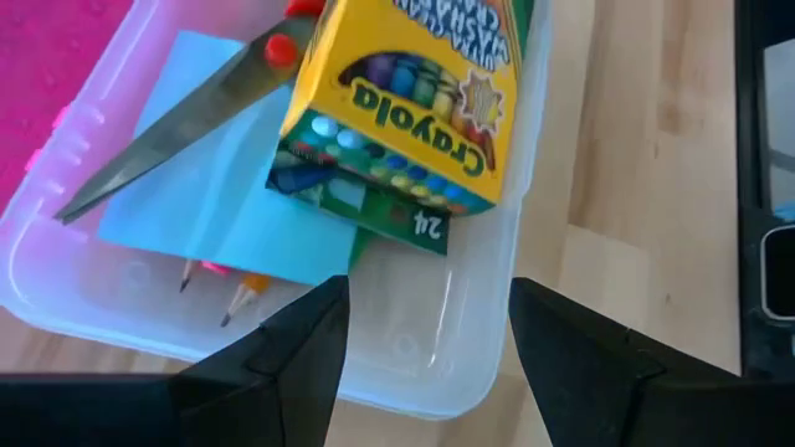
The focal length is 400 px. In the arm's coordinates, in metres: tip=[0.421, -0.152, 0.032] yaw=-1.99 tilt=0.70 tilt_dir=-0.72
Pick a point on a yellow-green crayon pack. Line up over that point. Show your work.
Yellow-green crayon pack: pixel (406, 93)
Going straight down, the gripper lands at: (399, 314)
Gap right in the picture ≈ -0.012 m
Gap up in the picture ≈ 0.052 m
Picture right, in the arm's axes = (cos(yaw), sin(yaw)) = (cos(-1.99), sin(-1.99)) = (-0.407, -0.913)
Picture up, in the arm's axes = (-sin(yaw), cos(yaw)) = (0.913, -0.407)
Move = gap right * picture right + gap up * picture up = -0.012 * (-0.407, -0.913) + 0.052 * (0.913, -0.407) = (0.052, -0.010) m
Target = tip + move = (0.421, -0.152) + (0.052, -0.010) = (0.473, -0.162) m
Distance to move = sqrt(0.052^2 + (-0.010)^2) = 0.053 m
Lined up to begin with (within 0.02 m)? 0.053 >= 0.02, so no
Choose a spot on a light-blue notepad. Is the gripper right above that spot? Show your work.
Light-blue notepad: pixel (196, 211)
Going straight down, the gripper lands at: (399, 314)
Gap right in the picture ≈ -0.068 m
Gap up in the picture ≈ 0.025 m
Picture right, in the arm's axes = (cos(yaw), sin(yaw)) = (cos(-1.99), sin(-1.99)) = (-0.407, -0.913)
Picture up, in the arm's axes = (-sin(yaw), cos(yaw)) = (0.913, -0.407)
Move = gap right * picture right + gap up * picture up = -0.068 * (-0.407, -0.913) + 0.025 * (0.913, -0.407) = (0.051, 0.052) m
Target = tip + move = (0.421, -0.152) + (0.051, 0.052) = (0.472, -0.100) m
Distance to move = sqrt(0.051^2 + 0.052^2) = 0.073 m
Lined up (within 0.02 m)? 0.073 >= 0.02, so no
